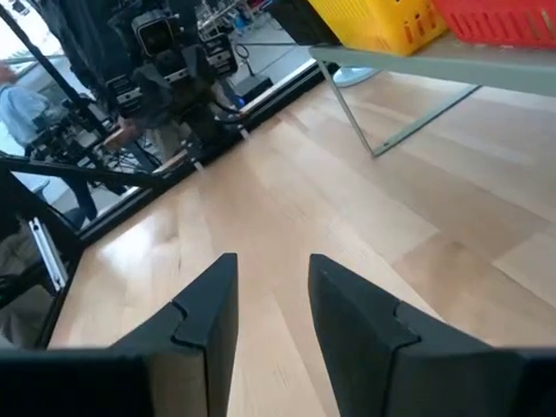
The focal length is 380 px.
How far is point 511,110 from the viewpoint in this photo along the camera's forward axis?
367 millimetres

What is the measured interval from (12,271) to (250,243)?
2.087 ft

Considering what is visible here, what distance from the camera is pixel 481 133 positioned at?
0.364 meters

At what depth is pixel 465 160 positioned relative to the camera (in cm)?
34.8

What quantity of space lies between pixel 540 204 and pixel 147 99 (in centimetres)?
45.7

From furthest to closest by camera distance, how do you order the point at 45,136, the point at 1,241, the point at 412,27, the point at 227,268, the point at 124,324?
the point at 45,136
the point at 1,241
the point at 124,324
the point at 412,27
the point at 227,268

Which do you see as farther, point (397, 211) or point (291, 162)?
point (291, 162)

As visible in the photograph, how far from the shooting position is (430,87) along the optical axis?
18.95 inches

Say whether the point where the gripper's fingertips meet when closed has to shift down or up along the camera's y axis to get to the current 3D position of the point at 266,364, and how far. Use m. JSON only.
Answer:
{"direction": "down", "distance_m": 0.100}

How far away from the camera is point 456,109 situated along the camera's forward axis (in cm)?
41.4

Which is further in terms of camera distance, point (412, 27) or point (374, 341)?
point (412, 27)

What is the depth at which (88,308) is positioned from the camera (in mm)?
518

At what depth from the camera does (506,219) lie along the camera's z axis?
10.99 inches

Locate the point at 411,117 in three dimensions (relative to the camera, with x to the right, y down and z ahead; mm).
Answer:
(154, -105, 451)

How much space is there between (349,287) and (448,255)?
0.223 meters

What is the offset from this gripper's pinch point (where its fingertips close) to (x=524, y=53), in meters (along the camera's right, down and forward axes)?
(0.102, -0.083, 0.056)

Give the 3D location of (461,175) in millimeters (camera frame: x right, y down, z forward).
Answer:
(156, -28, 336)

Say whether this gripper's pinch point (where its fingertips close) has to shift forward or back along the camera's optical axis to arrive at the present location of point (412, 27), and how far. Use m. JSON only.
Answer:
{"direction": "forward", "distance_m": 0.101}

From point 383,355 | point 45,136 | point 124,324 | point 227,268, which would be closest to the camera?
point 383,355

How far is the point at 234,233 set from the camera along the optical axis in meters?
0.461

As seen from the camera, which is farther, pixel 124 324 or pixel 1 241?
pixel 1 241

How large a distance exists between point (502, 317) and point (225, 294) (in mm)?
211

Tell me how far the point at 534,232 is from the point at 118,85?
48.1 cm

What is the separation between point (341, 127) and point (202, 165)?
0.979 ft

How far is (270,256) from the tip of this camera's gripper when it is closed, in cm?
28.1

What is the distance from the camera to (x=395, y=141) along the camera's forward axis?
1.400 ft

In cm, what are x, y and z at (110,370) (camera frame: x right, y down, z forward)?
(-1.5, 1.5, 3.3)
